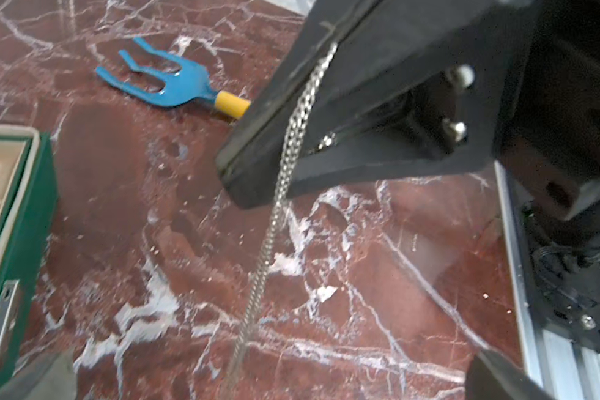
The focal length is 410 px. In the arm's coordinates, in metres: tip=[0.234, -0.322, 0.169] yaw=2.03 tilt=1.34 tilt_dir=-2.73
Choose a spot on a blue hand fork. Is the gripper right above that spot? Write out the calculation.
Blue hand fork: pixel (171, 82)
Spot straight below the gripper: below the image
Offset right in the image ≈ -0.067 m
Offset up in the image ≈ 0.307 m
Image right, in the arm's axes = (cos(yaw), sin(yaw)) = (cos(2.03), sin(2.03)) = (-0.443, 0.896)
Image up, in the arm's axes = (-sin(yaw), cos(yaw)) = (-0.896, -0.443)
Move = offset right × image right + offset up × image up = -0.067 × (-0.443, 0.896) + 0.307 × (-0.896, -0.443) = (-0.245, -0.196) m
Target = tip + move = (0.234, -0.322) + (-0.245, -0.196) = (-0.011, -0.518) m
Length of the move = √((-0.245)² + (-0.196)²) = 0.314 m
Lined up (within 0.02 m)? 0.314 ≥ 0.02, so no
